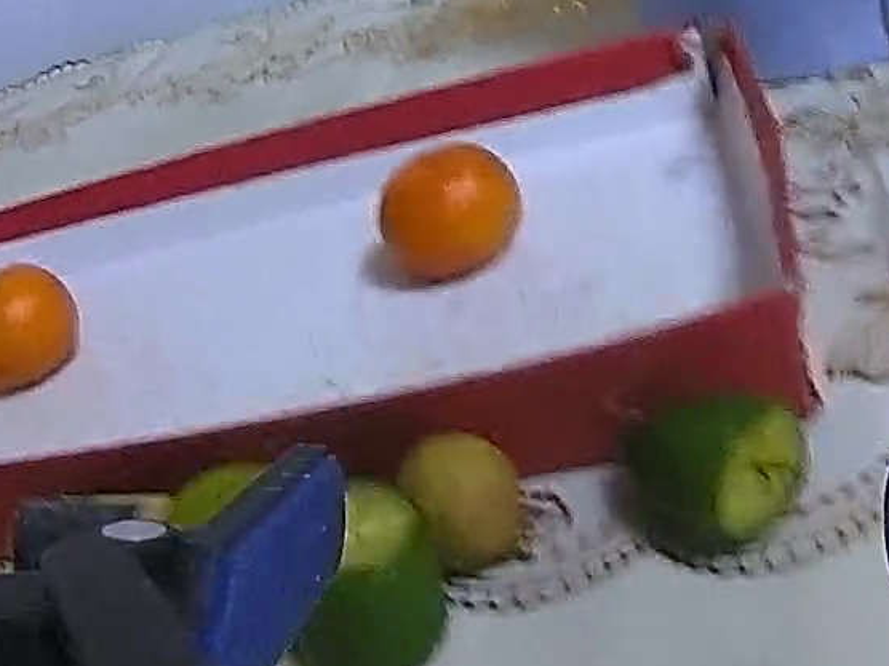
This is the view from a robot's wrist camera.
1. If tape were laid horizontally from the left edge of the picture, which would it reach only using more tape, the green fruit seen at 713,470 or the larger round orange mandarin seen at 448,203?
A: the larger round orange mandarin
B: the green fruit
B
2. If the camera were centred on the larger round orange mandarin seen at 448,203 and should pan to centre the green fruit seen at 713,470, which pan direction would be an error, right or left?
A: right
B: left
B
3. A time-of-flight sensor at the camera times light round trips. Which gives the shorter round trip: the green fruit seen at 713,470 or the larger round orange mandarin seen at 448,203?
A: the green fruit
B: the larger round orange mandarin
A
